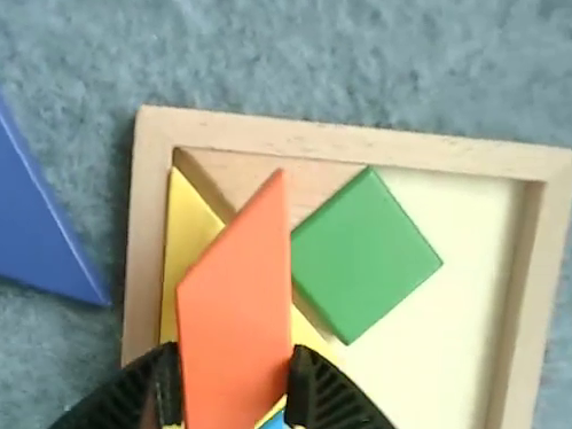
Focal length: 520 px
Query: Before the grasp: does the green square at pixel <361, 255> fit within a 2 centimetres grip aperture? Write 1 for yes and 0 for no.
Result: 0
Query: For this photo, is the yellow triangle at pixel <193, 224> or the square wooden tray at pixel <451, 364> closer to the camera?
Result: yellow triangle
